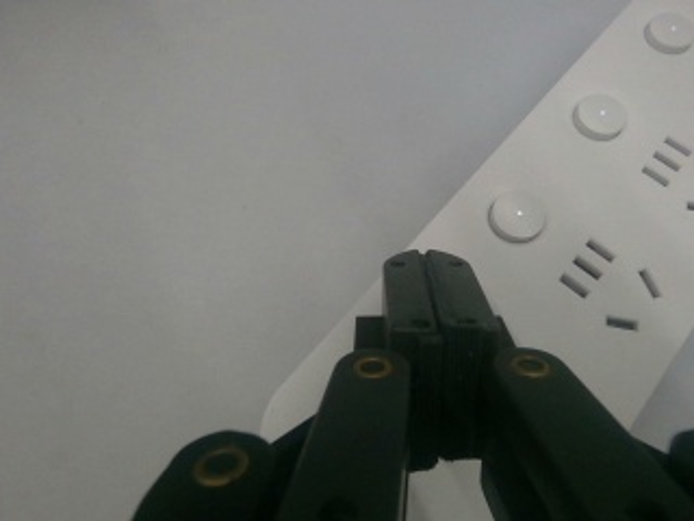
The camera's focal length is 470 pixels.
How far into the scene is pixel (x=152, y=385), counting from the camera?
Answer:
About 14.4 cm
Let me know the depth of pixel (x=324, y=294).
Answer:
About 15.2 cm
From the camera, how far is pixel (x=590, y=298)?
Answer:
About 11.4 cm
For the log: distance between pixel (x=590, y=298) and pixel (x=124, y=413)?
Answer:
About 13.4 cm
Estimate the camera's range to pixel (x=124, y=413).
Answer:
About 14.2 cm
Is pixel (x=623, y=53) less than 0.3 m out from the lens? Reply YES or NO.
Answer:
YES
